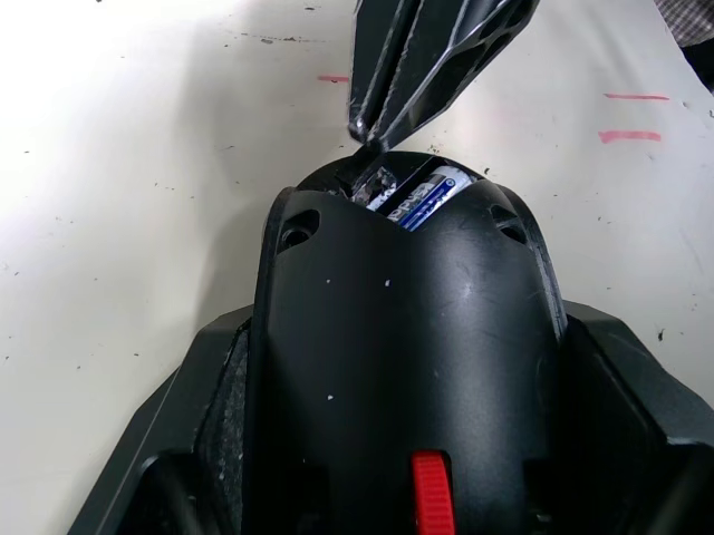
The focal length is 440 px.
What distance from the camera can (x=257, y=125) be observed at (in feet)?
0.446

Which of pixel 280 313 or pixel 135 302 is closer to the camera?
pixel 280 313

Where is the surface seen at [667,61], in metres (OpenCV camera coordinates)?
(0.117, -0.078, 0.166)

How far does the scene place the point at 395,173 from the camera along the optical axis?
0.294 feet

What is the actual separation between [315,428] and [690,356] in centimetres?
9.4

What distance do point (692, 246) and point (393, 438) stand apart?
10.8cm

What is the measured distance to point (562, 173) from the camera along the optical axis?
0.133 m

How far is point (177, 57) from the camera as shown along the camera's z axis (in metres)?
0.150

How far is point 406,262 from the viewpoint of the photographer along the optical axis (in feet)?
0.253

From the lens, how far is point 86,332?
9.8cm

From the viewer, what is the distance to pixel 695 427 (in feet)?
0.182

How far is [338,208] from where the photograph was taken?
3.23 inches

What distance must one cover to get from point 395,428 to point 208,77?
0.429 feet

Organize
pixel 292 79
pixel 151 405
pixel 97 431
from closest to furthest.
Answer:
pixel 151 405 → pixel 97 431 → pixel 292 79

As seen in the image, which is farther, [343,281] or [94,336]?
[94,336]

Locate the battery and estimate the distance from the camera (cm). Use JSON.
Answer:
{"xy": [422, 198], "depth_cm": 8.7}

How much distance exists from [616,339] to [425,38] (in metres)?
0.060

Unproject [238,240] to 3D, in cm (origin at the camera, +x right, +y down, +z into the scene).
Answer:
(-3.1, -0.7, 11.3)
